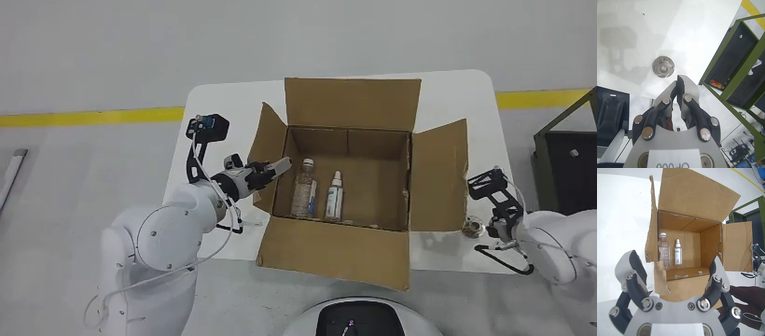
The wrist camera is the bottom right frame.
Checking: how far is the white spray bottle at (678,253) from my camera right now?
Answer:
Its depth is about 40.2 cm.
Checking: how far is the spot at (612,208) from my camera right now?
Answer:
Its depth is about 30.9 cm.
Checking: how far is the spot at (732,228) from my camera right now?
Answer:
Its depth is about 36.3 cm.
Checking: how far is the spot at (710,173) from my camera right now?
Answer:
Its depth is about 154.4 cm.
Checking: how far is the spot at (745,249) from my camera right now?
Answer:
Its depth is about 35.6 cm.
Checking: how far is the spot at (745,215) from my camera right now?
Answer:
Its depth is about 110.9 cm.
